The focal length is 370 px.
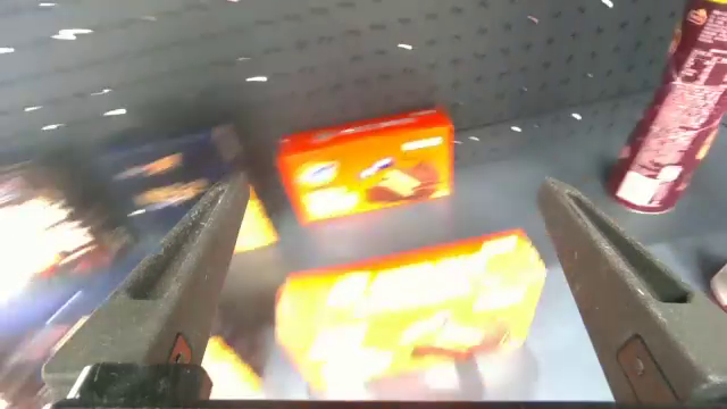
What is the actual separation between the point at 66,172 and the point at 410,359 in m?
0.38

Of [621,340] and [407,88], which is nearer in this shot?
[621,340]

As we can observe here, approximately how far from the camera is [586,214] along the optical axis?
97mm

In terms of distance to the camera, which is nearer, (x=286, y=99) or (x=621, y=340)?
(x=621, y=340)

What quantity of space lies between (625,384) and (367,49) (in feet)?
1.09

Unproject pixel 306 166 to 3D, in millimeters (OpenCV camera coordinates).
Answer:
(-59, -43, 382)

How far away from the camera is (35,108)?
336mm

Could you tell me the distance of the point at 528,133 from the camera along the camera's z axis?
17.47 inches

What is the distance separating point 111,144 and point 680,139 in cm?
51.9

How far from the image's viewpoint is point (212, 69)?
0.34 metres

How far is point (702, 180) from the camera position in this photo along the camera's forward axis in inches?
15.79

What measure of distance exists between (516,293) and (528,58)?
260 millimetres

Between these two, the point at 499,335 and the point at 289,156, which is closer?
the point at 499,335

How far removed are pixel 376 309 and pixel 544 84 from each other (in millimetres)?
320

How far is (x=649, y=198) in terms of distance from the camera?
0.36 meters

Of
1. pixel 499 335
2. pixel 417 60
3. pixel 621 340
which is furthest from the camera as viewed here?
pixel 417 60

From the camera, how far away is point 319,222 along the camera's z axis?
0.43 m

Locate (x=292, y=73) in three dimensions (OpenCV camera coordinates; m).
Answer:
(-0.067, -0.128, 0.352)

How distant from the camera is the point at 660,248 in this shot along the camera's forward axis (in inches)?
13.82

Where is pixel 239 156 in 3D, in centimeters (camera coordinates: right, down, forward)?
(-13.2, -5.5, 39.3)

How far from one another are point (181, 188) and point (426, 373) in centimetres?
29.0

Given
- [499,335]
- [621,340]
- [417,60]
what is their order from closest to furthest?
[621,340] → [499,335] → [417,60]

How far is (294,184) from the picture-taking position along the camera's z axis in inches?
15.51
